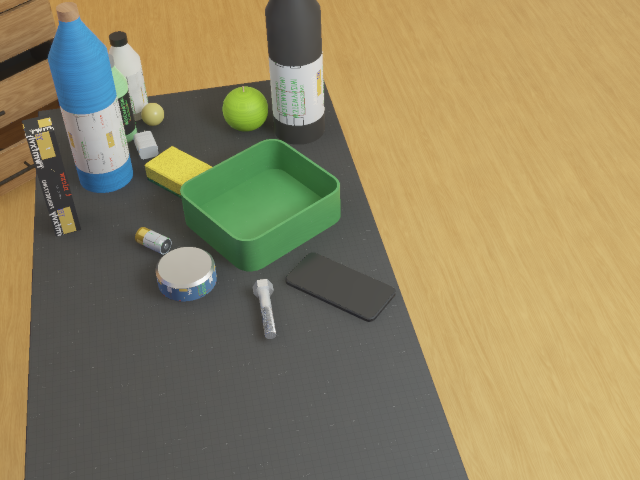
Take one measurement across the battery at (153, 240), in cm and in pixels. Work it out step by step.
Real size ≈ 5.7 cm
Opposite edges: (136, 232), (169, 248)
Apparent size = √((169 - 136)² + (248 - 232)²) = 37 px
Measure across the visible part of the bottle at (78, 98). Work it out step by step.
Real size ≈ 8.7 cm
Opposite edges: (59, 104), (115, 89)
Apparent size = √((115 - 59)² + (104 - 89)²) = 58 px
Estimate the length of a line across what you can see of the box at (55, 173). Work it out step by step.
Real size ≈ 3.7 cm
Opposite edges: (39, 178), (64, 171)
Apparent size = √((64 - 39)² + (178 - 171)²) = 26 px
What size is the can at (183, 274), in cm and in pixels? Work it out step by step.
Real size ≈ 8.3 cm
Opposite edges: (157, 280), (215, 268)
Apparent size = √((215 - 157)² + (280 - 268)²) = 59 px
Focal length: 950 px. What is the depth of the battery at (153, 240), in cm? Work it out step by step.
Depth = focal length · real size / apparent size = 950 · 5.7 / 37 = 146.4 cm
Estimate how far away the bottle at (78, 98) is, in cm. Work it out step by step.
Depth = focal length · real size / apparent size = 950 · 8.7 / 58 = 142.5 cm
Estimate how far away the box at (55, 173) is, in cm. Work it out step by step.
Depth = focal length · real size / apparent size = 950 · 3.7 / 26 = 135.2 cm
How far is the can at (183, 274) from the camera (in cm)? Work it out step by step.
Depth = focal length · real size / apparent size = 950 · 8.3 / 59 = 133.6 cm
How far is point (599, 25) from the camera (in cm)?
305.9
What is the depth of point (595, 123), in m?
2.67
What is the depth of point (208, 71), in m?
2.94
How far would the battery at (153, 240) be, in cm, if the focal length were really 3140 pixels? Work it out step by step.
Depth = focal length · real size / apparent size = 3140 · 5.7 / 37 = 483.7 cm
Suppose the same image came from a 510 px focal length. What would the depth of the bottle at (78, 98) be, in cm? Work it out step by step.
Depth = focal length · real size / apparent size = 510 · 8.7 / 58 = 76.5 cm
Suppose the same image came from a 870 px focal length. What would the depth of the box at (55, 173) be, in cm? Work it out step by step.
Depth = focal length · real size / apparent size = 870 · 3.7 / 26 = 123.8 cm
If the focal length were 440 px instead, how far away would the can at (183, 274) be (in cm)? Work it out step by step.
Depth = focal length · real size / apparent size = 440 · 8.3 / 59 = 61.9 cm
